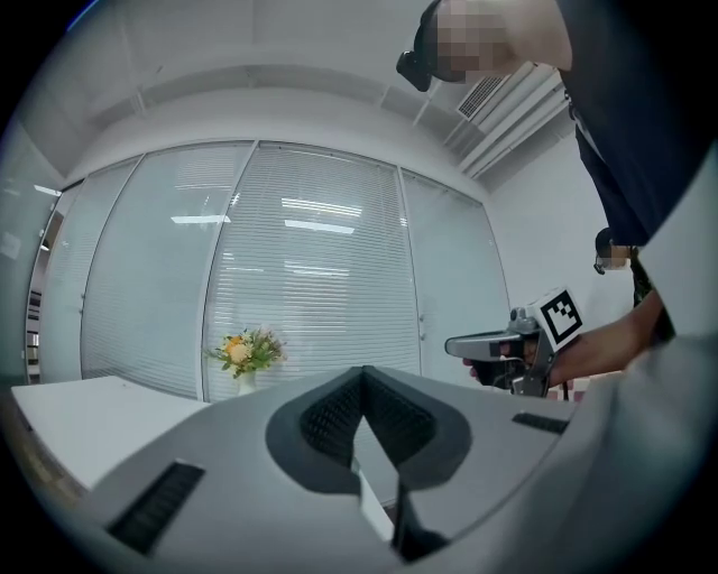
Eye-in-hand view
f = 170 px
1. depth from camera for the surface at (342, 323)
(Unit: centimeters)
Roughly 76.8 cm
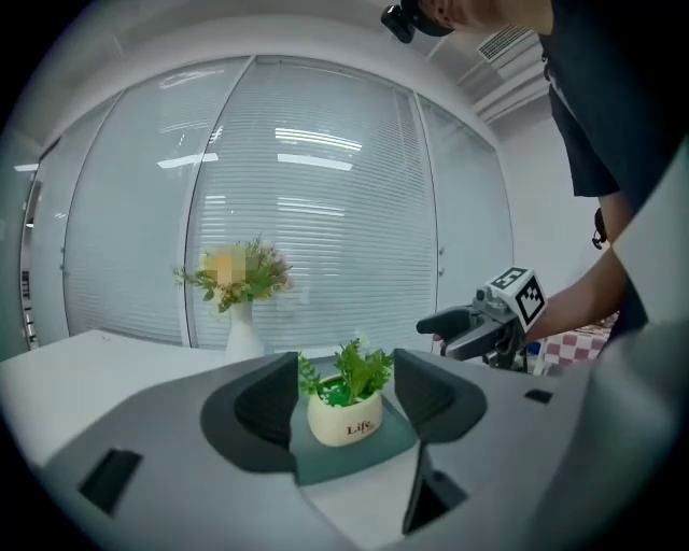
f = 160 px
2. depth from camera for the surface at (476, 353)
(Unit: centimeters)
Roughly 15.4 cm
